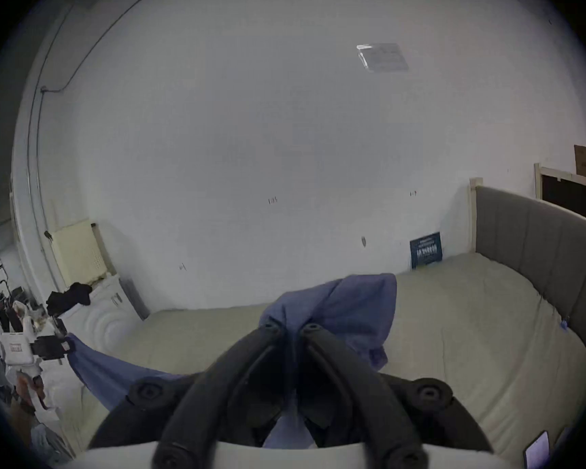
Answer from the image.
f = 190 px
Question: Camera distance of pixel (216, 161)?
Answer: 78.1 cm

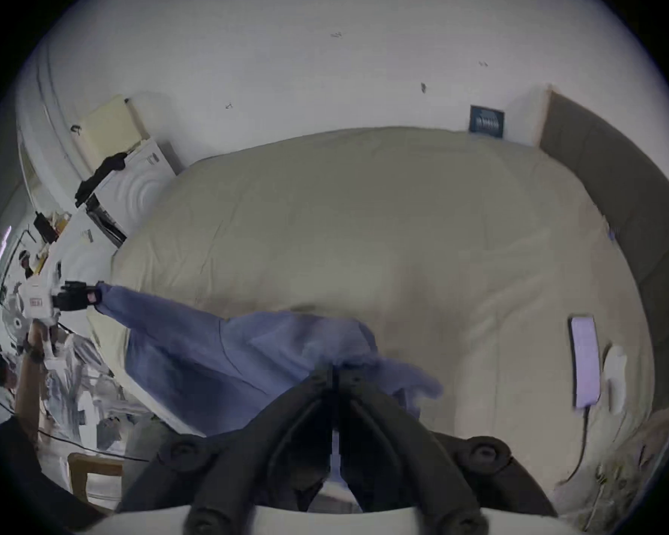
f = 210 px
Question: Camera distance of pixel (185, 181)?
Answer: 90.4 cm

